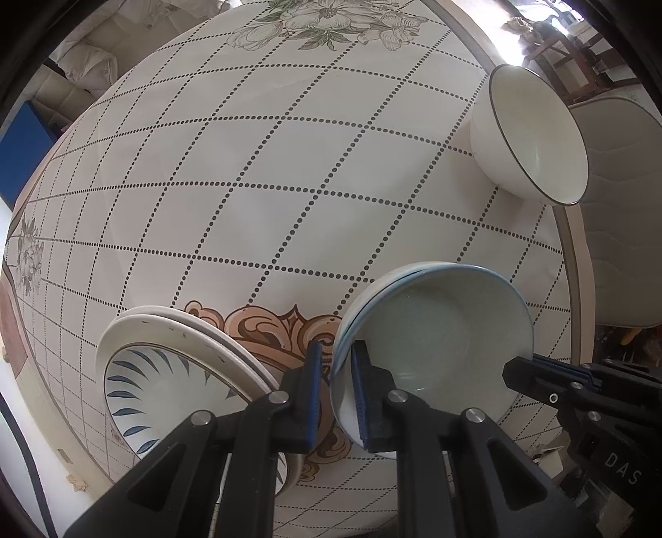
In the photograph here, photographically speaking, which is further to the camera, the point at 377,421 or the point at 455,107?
the point at 455,107

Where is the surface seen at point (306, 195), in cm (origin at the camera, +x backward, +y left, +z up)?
(-17.0, 1.8, 6.0)

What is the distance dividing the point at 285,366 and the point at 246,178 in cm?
14.5

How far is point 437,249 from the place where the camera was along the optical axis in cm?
17.6

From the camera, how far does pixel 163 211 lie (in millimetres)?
169

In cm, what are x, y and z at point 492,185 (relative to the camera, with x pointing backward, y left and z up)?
(-16.9, -13.3, 8.0)

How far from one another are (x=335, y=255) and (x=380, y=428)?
0.13 meters

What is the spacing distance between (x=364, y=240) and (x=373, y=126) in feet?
0.29

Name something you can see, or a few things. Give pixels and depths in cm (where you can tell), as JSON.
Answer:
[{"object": "round table", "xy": [248, 186], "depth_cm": 16.8}, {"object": "grey padded chair", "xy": [621, 206]}, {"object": "blue-rimmed floral bowl", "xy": [435, 343], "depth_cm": 14.9}]

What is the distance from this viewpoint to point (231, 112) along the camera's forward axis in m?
0.16

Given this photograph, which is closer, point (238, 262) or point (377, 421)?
point (377, 421)

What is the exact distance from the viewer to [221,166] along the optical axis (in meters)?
0.17

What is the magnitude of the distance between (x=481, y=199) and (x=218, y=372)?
230mm

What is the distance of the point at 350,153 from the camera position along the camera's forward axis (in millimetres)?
166

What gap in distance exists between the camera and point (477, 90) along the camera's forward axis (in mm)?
156

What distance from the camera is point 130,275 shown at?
0.574 feet

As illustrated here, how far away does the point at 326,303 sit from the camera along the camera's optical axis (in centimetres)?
18.1

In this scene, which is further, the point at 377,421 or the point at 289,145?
the point at 289,145
